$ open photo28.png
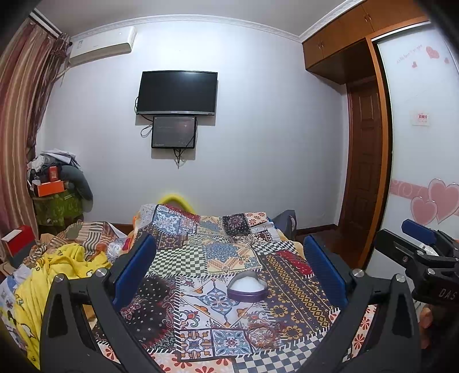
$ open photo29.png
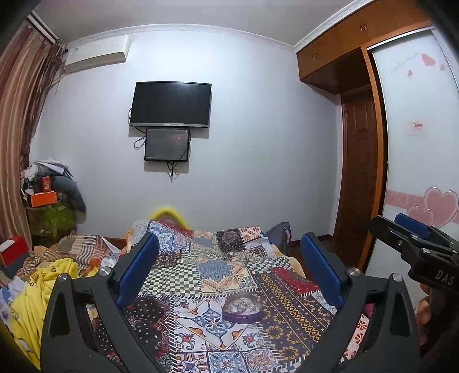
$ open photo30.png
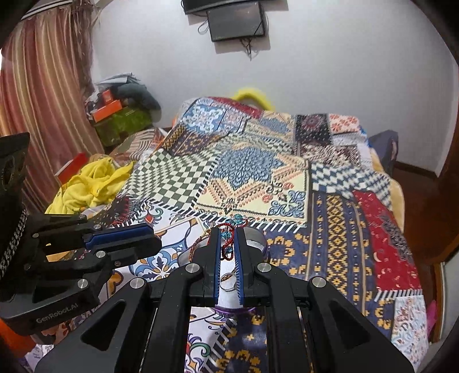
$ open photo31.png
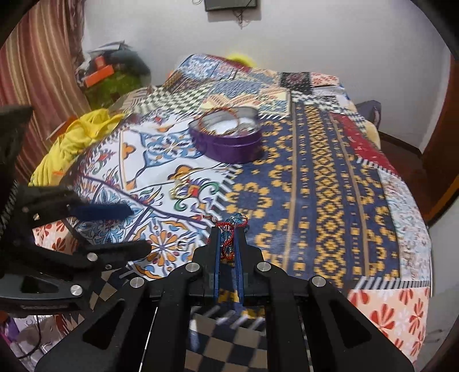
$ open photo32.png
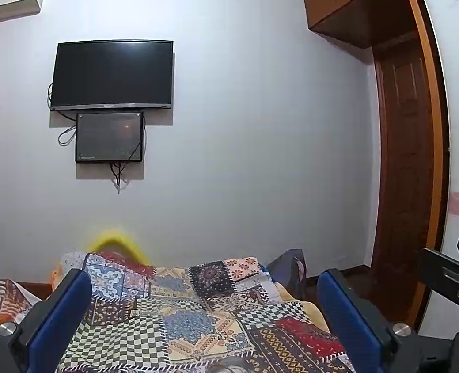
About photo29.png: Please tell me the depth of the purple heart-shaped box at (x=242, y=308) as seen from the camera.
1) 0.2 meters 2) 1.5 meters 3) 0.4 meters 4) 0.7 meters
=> 3)
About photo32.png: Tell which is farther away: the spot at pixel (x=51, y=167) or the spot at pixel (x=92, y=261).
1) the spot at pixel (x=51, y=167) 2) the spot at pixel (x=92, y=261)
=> 1)
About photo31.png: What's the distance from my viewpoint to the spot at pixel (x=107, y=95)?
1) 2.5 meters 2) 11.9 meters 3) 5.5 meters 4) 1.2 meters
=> 4)
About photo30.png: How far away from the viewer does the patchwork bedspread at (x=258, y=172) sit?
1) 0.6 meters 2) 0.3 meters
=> 2)
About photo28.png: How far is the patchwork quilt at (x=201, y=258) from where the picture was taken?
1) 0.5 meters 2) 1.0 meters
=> 1)
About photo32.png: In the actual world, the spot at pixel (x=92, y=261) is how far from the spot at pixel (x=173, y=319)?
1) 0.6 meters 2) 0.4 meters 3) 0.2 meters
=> 2)
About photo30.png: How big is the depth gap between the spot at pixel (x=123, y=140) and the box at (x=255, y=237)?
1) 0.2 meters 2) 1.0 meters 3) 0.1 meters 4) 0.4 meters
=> 2)
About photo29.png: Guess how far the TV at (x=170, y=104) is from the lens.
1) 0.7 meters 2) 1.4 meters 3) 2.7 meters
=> 2)
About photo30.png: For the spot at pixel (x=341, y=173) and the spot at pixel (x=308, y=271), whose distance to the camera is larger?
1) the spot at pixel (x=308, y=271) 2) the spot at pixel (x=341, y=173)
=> 2)
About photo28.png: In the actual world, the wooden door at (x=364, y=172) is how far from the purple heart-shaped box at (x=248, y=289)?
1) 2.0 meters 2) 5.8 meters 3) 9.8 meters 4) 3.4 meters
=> 1)
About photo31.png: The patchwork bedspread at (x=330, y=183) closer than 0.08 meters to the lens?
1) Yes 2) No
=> 2)
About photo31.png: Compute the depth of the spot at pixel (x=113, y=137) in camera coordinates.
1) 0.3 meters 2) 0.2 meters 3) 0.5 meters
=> 2)
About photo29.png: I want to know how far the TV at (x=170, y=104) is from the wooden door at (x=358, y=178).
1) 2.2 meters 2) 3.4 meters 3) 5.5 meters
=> 1)
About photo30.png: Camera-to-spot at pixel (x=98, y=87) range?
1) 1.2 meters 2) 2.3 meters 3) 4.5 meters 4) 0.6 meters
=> 1)
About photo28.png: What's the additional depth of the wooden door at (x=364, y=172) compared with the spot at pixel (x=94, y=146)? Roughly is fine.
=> 0.3 meters
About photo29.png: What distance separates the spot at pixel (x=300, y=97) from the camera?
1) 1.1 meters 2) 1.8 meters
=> 2)
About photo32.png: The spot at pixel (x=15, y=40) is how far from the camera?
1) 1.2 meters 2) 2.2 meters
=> 1)
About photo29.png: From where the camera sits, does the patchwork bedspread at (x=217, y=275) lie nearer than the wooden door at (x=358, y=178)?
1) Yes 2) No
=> 1)
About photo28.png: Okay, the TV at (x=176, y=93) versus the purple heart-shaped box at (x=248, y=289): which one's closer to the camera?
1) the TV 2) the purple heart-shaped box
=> 2)
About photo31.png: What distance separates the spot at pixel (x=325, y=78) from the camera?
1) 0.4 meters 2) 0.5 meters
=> 2)
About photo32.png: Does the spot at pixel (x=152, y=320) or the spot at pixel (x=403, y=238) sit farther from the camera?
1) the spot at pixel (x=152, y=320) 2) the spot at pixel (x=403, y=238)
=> 2)
